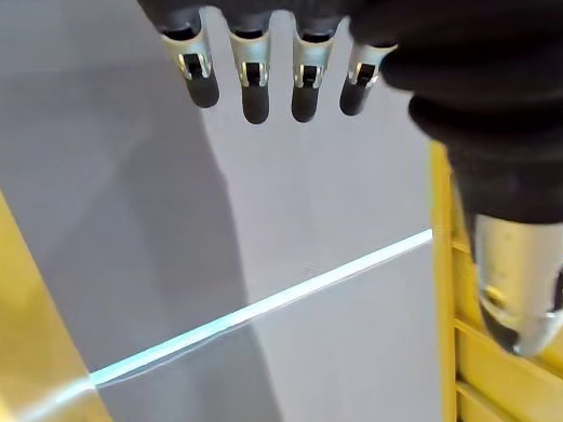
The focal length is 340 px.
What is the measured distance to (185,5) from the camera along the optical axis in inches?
2.95

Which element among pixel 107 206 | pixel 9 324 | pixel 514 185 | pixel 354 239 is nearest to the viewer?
pixel 514 185

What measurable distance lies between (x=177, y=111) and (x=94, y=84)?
0.411 ft

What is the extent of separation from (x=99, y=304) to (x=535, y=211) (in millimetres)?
643

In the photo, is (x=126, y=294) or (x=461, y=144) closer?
(x=461, y=144)

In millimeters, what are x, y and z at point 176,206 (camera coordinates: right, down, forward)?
(-184, -8, 590)

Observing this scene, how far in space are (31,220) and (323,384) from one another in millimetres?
679

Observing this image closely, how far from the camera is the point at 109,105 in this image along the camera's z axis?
1.726ft

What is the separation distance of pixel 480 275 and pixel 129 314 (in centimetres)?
62.4

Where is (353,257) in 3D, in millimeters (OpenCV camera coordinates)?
(160, 103, 750)

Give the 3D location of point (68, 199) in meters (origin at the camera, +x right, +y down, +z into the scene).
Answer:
(-0.336, -0.019, 0.531)

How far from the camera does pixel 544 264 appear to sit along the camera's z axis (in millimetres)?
72

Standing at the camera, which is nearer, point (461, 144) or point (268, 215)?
point (461, 144)

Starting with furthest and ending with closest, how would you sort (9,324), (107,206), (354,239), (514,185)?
(354,239) → (107,206) → (9,324) → (514,185)

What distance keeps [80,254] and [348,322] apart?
22.40 inches

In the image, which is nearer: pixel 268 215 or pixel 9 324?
pixel 9 324

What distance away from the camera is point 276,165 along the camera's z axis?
63.1 centimetres

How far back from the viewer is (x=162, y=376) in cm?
63.8

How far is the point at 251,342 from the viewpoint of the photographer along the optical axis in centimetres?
69.7

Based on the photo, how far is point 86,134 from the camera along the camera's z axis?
0.524m

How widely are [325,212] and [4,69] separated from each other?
0.570 metres

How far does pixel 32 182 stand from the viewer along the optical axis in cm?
51.1

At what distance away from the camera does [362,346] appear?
0.816 meters
